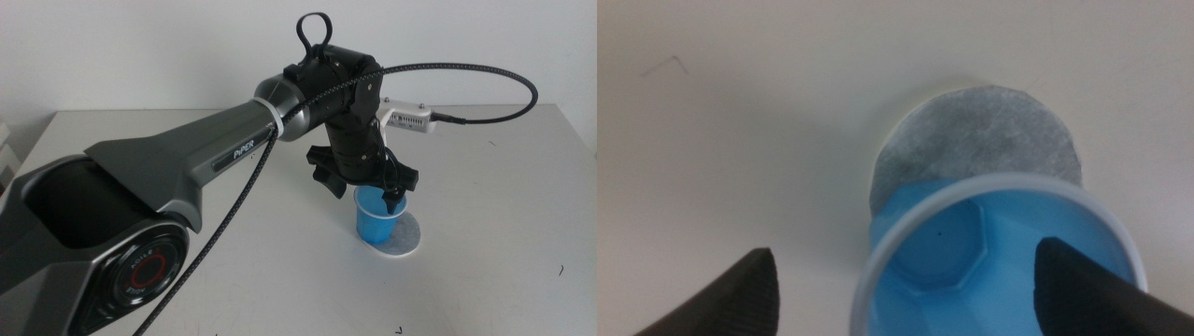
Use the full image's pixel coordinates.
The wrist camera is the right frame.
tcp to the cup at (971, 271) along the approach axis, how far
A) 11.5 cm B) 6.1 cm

B)

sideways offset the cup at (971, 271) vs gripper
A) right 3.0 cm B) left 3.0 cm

A)

